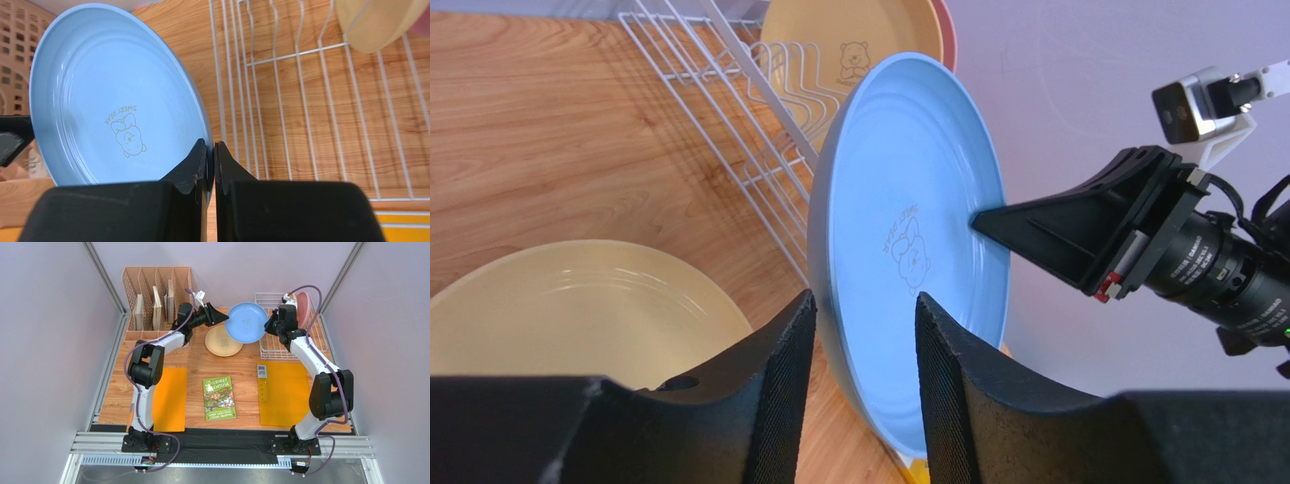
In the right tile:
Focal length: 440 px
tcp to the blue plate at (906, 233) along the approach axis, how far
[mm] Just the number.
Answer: 87
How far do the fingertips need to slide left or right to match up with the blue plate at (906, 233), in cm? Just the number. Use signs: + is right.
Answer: 2.3
